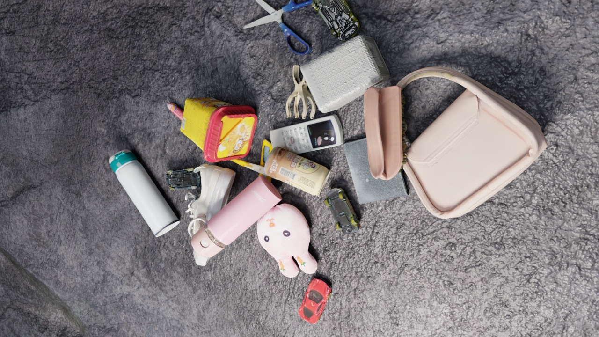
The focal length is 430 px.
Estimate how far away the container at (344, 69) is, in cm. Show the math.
Edges: (311, 93), (381, 55)
Actual span parallel to the image plane ≈ 13.4 cm
Apparent span = sqrt((381 - 311)^2 + (93 - 55)^2) = 80 px
Depth = focal length * actual span / apparent span = 430 * 13.4 / 80 = 72.0 cm
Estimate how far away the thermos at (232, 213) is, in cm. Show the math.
Edges: (195, 252), (273, 185)
Actual span parallel to the image plane ≈ 20.7 cm
Apparent span = sqrt((273 - 195)^2 + (252 - 185)^2) = 103 px
Depth = focal length * actual span / apparent span = 430 * 20.7 / 103 = 86.4 cm
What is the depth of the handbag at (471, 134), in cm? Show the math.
Edges: (447, 68), (447, 218)
Actual span parallel to the image plane ≈ 23.8 cm
Apparent span = 218 - 68 = 150 px
Depth = focal length * actual span / apparent span = 430 * 23.8 / 150 = 68.2 cm
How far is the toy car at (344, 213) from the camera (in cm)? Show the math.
Edges: (331, 189), (351, 232)
Actual span parallel to the image plane ≈ 9.1 cm
Apparent span = sqrt((351 - 331)^2 + (232 - 189)^2) = 47 px
Depth = focal length * actual span / apparent span = 430 * 9.1 / 47 = 83.3 cm
